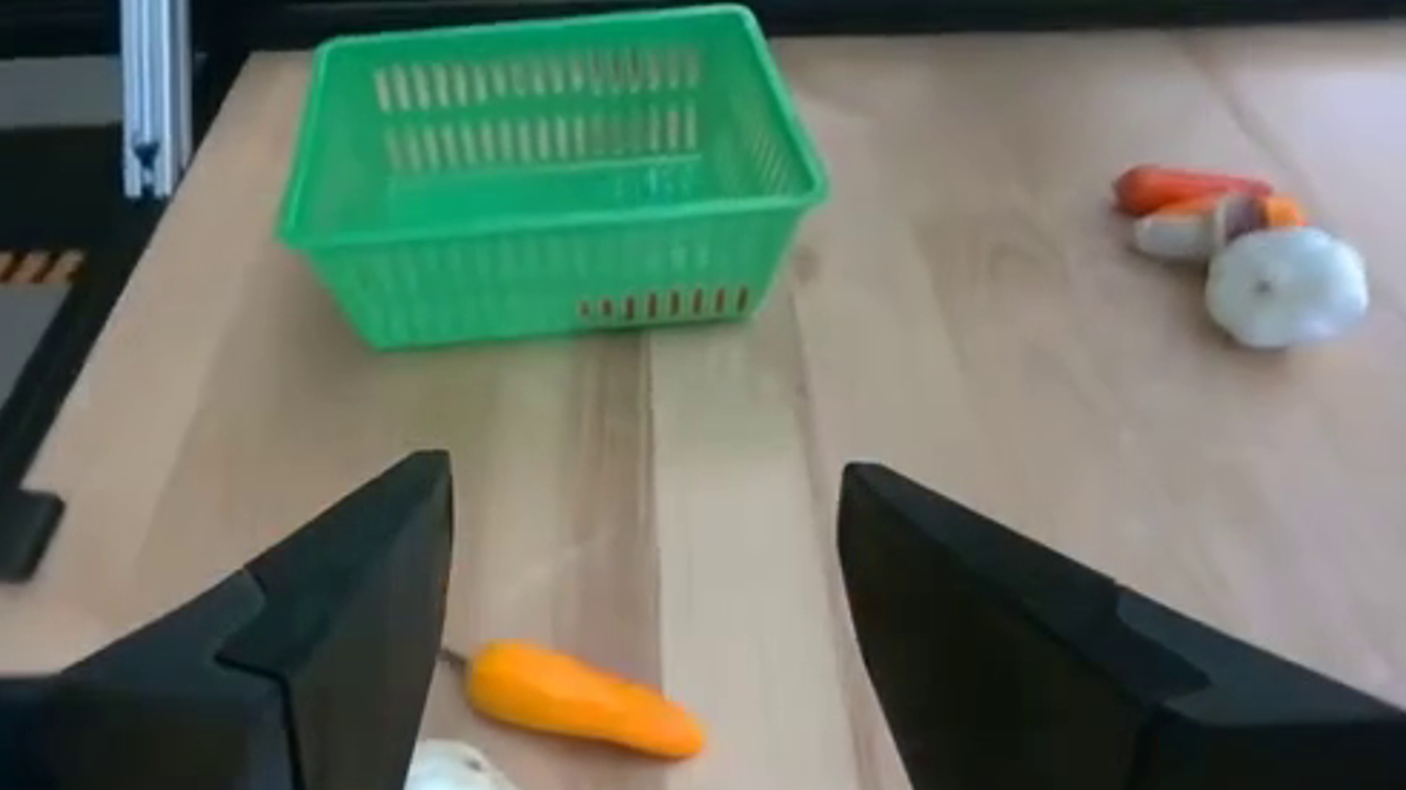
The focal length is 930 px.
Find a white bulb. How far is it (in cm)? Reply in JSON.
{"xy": [1287, 276], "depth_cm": 26.5}
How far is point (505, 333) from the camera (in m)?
0.295
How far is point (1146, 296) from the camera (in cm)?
30.1
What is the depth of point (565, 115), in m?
0.348
